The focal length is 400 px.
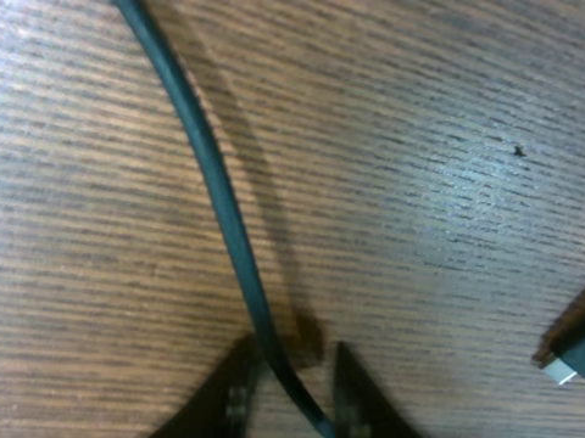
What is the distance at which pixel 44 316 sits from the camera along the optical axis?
83mm

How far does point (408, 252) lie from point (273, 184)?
0.04 metres

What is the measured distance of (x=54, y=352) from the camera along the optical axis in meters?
0.09

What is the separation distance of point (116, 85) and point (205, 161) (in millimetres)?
20

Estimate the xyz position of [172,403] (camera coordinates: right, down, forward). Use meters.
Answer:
(-0.030, 0.046, 0.098)

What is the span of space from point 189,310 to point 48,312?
0.094ft

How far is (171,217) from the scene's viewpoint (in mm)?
79

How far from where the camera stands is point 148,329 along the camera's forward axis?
8.8 centimetres

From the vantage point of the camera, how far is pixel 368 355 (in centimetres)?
10.3

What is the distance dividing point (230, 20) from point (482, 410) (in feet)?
0.42

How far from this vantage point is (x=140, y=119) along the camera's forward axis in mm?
71

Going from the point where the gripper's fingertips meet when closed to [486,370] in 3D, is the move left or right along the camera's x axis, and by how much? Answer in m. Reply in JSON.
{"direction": "right", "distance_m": 0.056}

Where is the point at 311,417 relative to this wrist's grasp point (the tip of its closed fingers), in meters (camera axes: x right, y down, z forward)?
(0.005, 0.018, 0.007)

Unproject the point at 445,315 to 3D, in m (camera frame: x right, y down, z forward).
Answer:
(0.040, 0.025, 0.102)

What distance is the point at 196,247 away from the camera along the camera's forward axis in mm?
83

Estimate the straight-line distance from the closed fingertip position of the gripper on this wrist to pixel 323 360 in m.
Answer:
0.01

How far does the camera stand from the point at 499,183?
8.9 centimetres

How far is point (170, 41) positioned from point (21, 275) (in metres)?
0.05

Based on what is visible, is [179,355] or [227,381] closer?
[227,381]

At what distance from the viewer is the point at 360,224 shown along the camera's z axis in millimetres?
87

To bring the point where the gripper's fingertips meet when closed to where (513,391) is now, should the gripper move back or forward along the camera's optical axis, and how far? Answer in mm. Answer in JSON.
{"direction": "forward", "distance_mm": 24}

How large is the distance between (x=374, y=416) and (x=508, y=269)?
0.200 feet

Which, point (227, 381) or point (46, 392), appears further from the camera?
point (46, 392)

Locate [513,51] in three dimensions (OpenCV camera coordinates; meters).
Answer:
(0.044, -0.033, 0.077)

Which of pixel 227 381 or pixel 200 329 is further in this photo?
pixel 200 329
